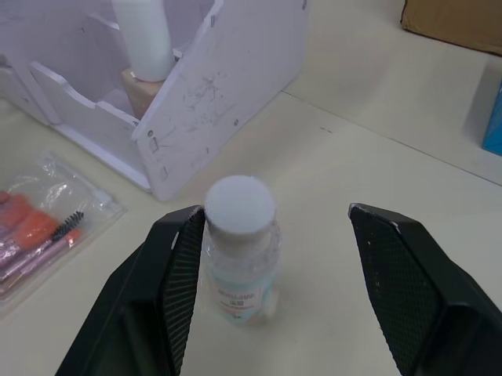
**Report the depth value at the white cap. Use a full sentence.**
The white cap lies at roughly 9.4cm from the camera.

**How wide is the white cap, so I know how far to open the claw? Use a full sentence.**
From the image, the width of the white cap is estimated at 2.1cm.

